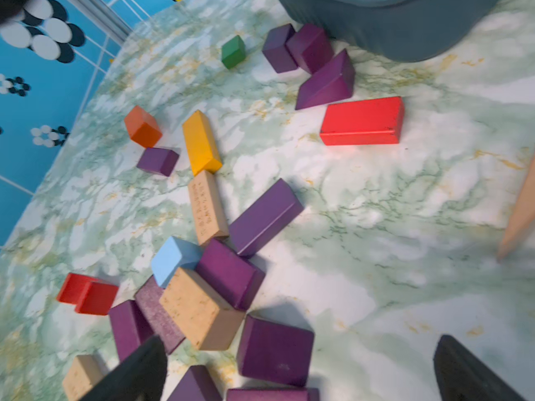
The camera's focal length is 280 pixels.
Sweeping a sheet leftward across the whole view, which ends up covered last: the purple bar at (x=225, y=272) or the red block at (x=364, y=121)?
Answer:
the purple bar
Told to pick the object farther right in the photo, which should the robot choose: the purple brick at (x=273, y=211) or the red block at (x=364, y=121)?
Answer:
the red block
